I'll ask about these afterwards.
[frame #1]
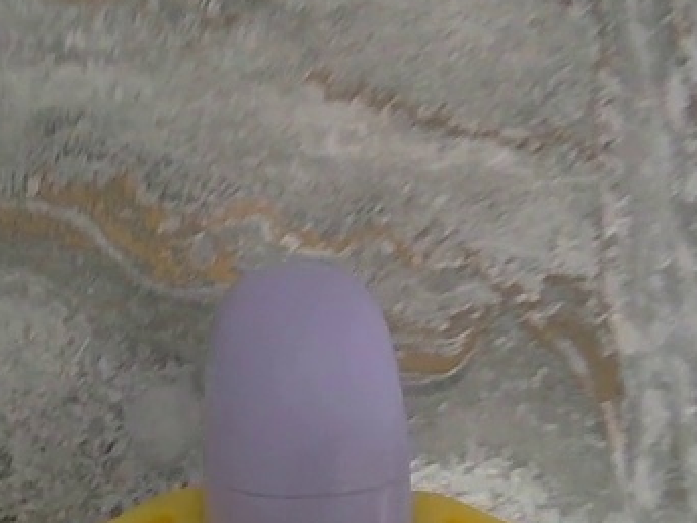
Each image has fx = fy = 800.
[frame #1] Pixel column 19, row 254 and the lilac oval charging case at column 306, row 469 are three inches apart.
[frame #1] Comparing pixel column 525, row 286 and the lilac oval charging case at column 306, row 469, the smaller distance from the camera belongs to the lilac oval charging case at column 306, row 469.
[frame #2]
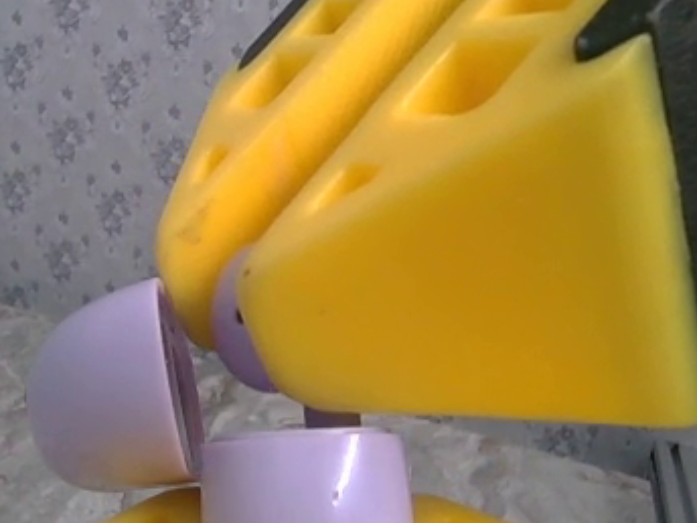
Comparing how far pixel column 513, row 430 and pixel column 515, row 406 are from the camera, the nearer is pixel column 515, row 406.
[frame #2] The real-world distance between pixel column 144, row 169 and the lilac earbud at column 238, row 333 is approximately twenty-nine inches.
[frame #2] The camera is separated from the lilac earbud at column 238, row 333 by three inches.
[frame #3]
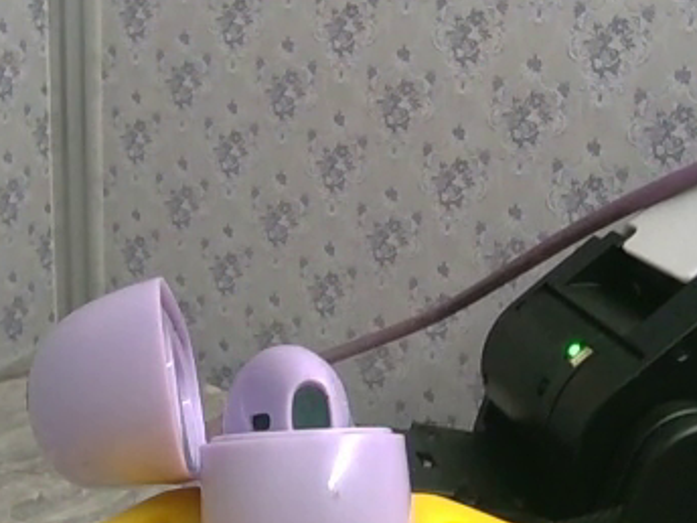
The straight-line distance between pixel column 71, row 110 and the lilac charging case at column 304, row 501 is thirty-four inches.
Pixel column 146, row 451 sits three inches from the camera.
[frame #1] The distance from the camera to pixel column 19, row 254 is five inches.
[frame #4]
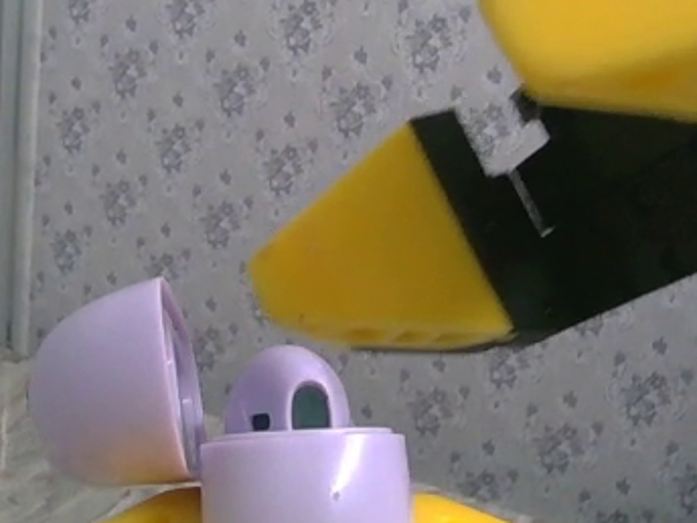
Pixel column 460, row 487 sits thirty inches from the camera.
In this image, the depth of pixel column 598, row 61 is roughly three inches.
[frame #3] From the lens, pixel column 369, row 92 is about thirty inches away.
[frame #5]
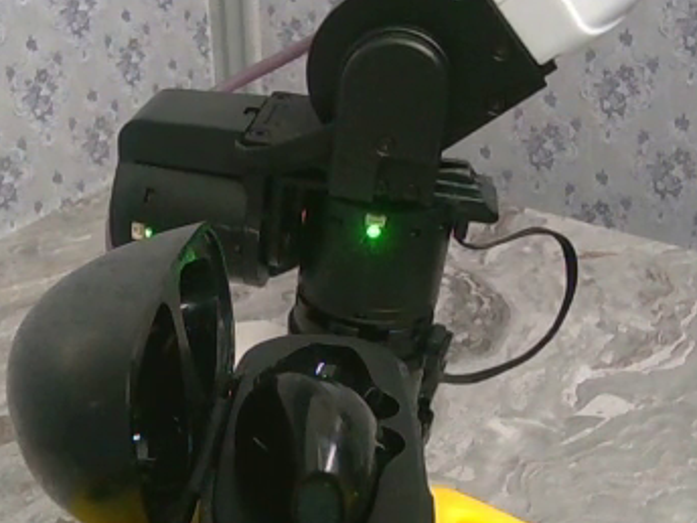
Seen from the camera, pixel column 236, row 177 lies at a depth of ten inches.
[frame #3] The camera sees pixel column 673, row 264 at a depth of nine inches.
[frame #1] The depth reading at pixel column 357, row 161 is six inches.
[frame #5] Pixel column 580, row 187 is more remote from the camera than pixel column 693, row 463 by thirteen inches.
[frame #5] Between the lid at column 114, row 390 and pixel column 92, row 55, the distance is thirty inches.
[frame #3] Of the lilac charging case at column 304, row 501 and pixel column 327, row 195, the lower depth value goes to the lilac charging case at column 304, row 501.
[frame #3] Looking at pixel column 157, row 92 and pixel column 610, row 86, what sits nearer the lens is pixel column 610, row 86.
